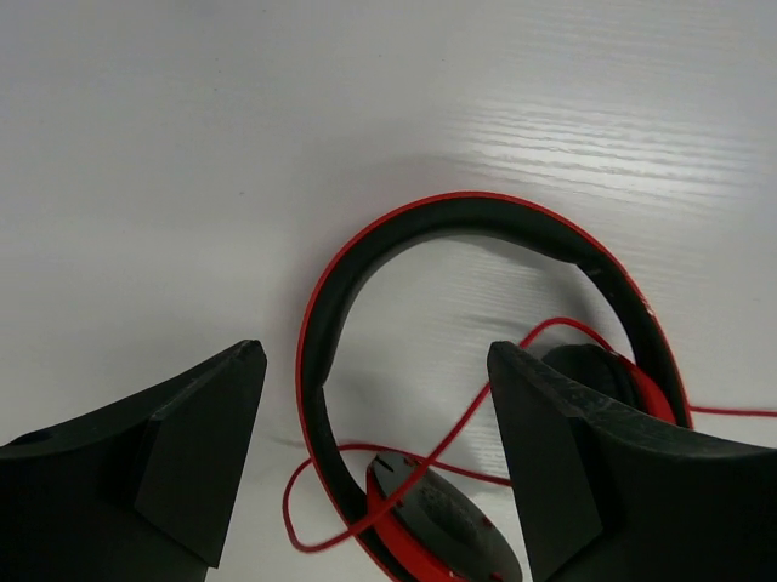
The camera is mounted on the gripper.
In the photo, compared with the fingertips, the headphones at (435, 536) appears lower.
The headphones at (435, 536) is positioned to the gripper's right.
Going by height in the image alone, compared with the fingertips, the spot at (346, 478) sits lower.
